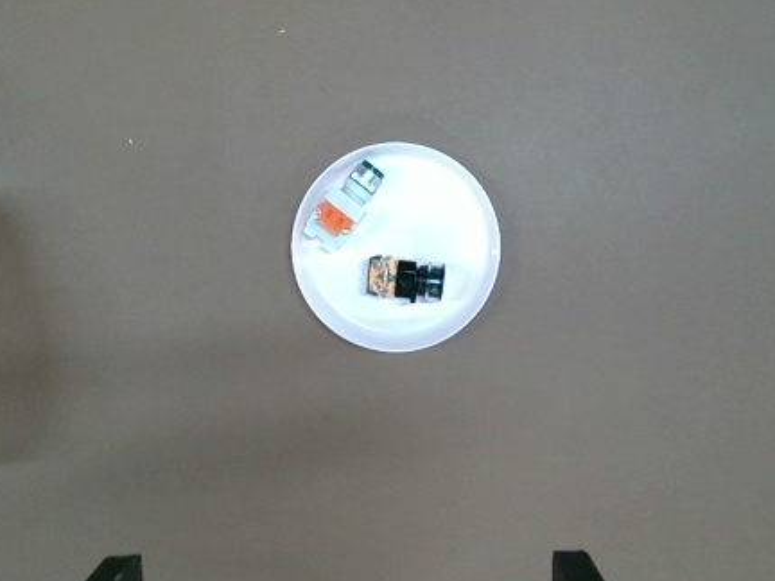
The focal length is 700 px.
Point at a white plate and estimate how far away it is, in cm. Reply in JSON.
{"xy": [431, 212], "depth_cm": 62.3}
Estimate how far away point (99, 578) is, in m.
0.14
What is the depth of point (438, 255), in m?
0.63
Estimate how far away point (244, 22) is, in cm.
60.6
